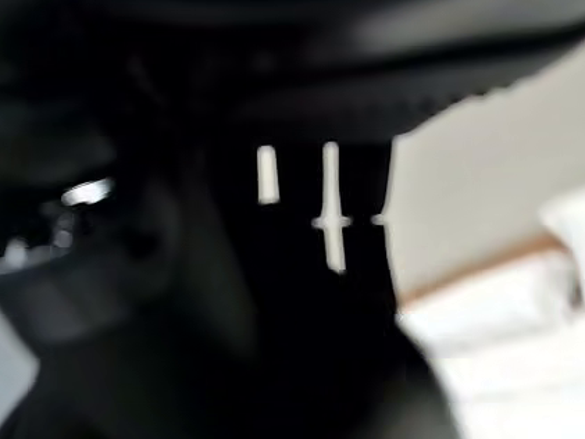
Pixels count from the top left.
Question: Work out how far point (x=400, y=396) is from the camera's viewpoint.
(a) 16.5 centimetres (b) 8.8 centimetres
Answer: b

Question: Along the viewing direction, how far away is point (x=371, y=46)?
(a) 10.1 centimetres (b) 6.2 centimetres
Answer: b

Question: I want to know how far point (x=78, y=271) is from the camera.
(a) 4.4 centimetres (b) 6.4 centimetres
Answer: b

